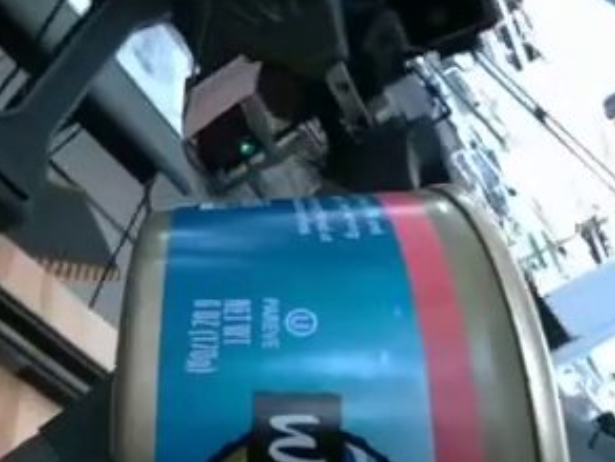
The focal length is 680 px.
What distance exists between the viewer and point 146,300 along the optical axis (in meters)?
0.08

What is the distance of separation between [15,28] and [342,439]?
802 millimetres

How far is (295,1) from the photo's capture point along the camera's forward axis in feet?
0.91

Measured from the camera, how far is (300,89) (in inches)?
12.96

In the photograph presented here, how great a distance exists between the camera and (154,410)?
0.07 meters

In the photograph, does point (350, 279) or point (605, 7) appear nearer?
point (350, 279)

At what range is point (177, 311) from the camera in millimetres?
75

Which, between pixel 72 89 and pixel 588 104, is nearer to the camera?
pixel 72 89

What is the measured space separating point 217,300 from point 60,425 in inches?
0.88

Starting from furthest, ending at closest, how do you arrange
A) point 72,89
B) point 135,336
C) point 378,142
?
point 72,89 → point 378,142 → point 135,336

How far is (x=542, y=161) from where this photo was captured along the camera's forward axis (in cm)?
407.6

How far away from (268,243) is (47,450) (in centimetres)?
3.4

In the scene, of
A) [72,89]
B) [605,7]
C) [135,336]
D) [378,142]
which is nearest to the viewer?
[135,336]

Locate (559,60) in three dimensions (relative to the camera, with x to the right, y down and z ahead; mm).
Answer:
(1382, -944, 4021)

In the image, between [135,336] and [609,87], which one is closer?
[135,336]

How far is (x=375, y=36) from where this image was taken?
1.065 feet

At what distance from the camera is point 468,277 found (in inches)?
3.10

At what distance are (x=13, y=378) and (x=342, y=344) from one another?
62.8 cm

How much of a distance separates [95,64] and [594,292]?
383.7 cm

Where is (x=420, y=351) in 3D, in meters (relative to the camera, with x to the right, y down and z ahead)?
(0.012, 0.013, 0.073)

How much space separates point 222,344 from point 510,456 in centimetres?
3.1

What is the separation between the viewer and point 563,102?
158.40 inches

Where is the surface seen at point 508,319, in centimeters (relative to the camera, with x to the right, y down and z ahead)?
(2.1, 1.0, 7.6)
